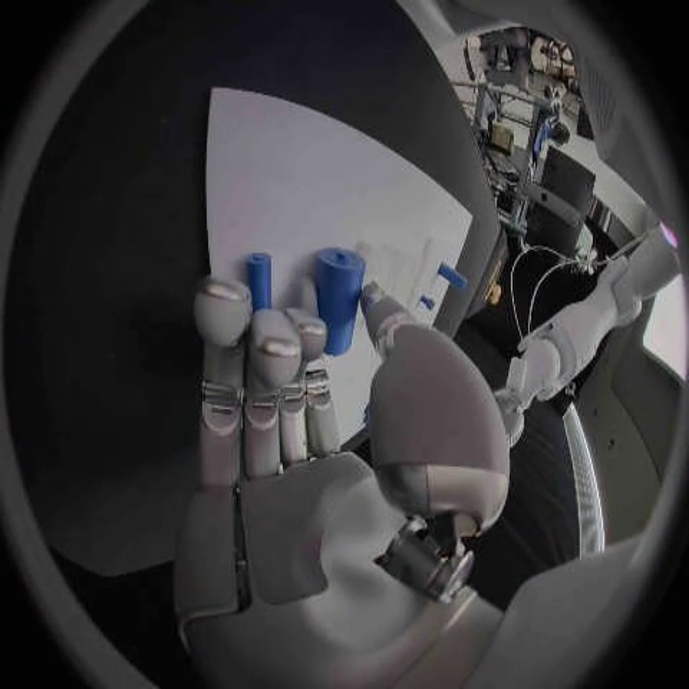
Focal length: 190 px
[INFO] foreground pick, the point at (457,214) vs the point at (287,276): The point at (287,276).
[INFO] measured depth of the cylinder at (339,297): 12 centimetres.
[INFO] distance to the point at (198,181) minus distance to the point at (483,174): -16 centimetres.
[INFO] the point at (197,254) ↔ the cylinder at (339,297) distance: 9 centimetres.
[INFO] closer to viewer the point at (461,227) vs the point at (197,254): The point at (197,254).
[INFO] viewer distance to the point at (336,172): 11 centimetres.
